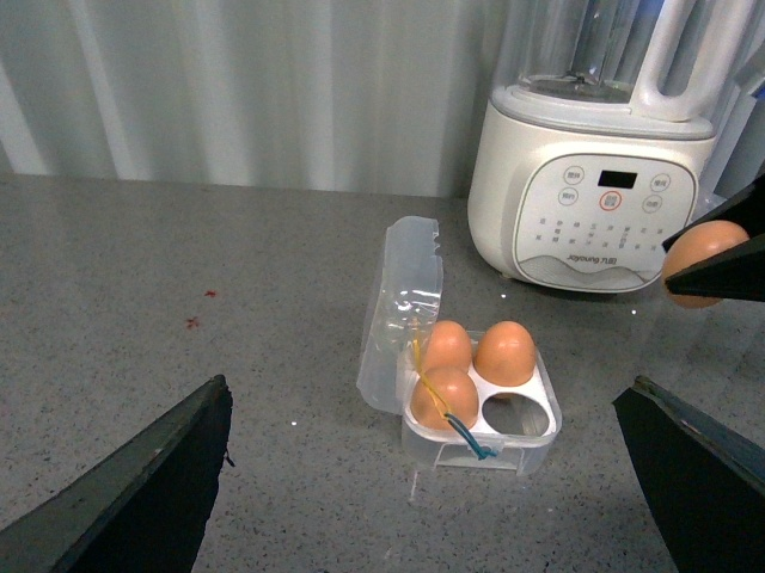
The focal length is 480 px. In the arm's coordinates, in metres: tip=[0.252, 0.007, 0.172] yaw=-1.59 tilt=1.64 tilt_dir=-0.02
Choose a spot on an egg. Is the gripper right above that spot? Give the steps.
Egg: at (506, 352)
Where the gripper would land: below the picture
Offset right in the picture ≈ 0.076 m
Offset up in the picture ≈ 0.186 m
Picture right, in the arm's axes = (cos(yaw), sin(yaw)) = (cos(-1.59), sin(-1.59)) = (-0.019, -1.000)
Picture up, in the arm's axes = (-sin(yaw), cos(yaw)) = (1.000, -0.019)
Move = offset right * picture right + offset up * picture up = 0.076 * (-0.019, -1.000) + 0.186 * (1.000, -0.019) = (0.185, -0.080) m
New position = tip + move = (0.252, 0.007) + (0.185, -0.080) = (0.437, -0.073) m
Distance to move = sqrt(0.185^2 + (-0.080)^2) = 0.202 m
Lined up (within 0.02 m)? 0.202 >= 0.02, so no
